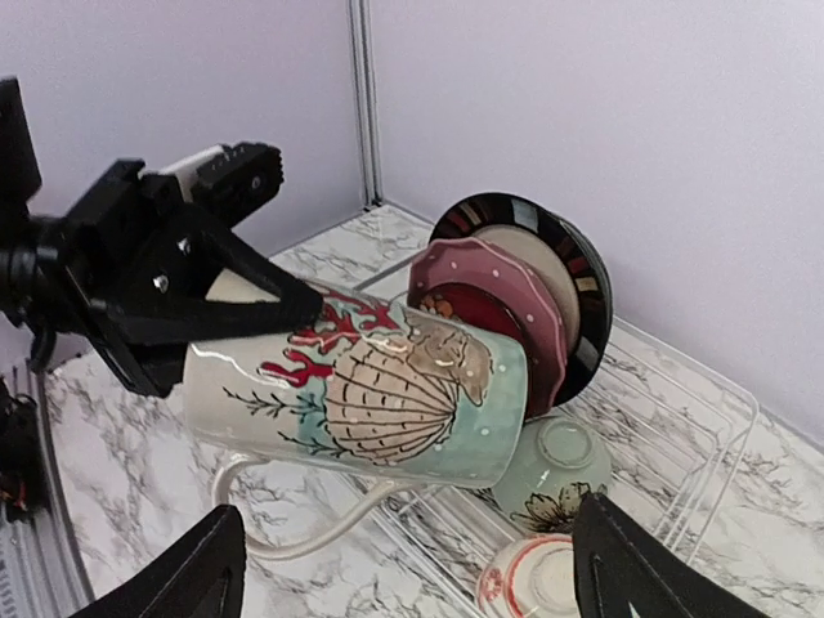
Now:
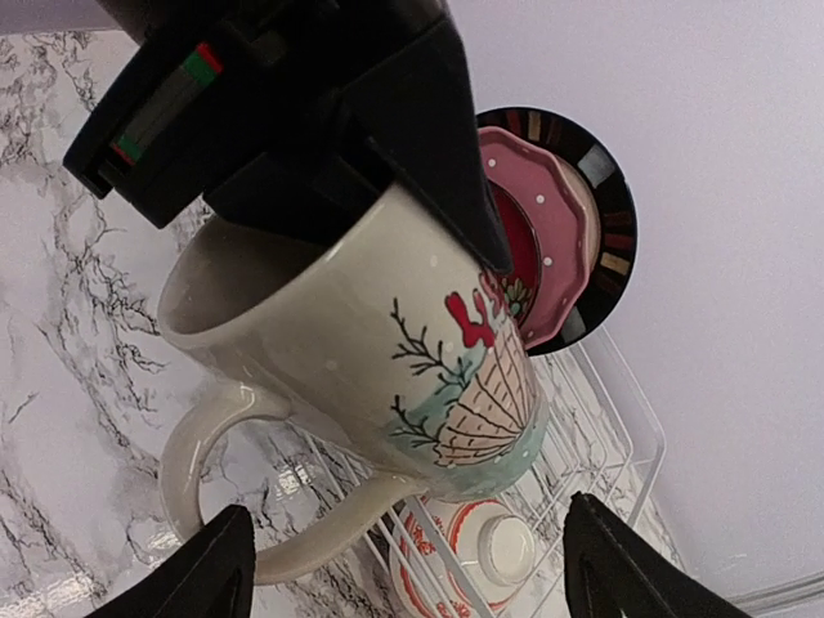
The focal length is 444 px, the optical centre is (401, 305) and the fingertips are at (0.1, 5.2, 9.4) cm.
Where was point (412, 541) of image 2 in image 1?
[483, 593]
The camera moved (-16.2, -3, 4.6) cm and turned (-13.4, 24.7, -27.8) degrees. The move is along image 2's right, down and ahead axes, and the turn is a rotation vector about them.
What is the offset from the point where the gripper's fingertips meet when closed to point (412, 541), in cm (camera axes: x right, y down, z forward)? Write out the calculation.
Same point in image 1: (483, 593)
Lens distortion: large, but it mostly cancels out here
Corrected for the turn = (483, 593) rotated by (13.4, -24.7, 27.8) degrees = (181, 439)
Shift in x = 181 - 412 = -231 px
Pixels from centre = 181 - 401 = -220 px
Depth = (focal length × move right - pixels from centre × move ahead) / shift = (444 × (-16.2) - (-220) × 4.6) / (-231) = (-7192.8 - (-1012)) / (-231) = -6180.8 / (-231) = 26.8 cm
Right of the camera ≈ 0.8 cm
Down from the camera ≈ 15.7 cm
From the fingertips = (right, down, depth) - fingertips = (0.8, 15.7, 26.8) - (0.1, 5.2, 9.4) = (0.7, 10.5, 17.4) cm
Between the fingers? no
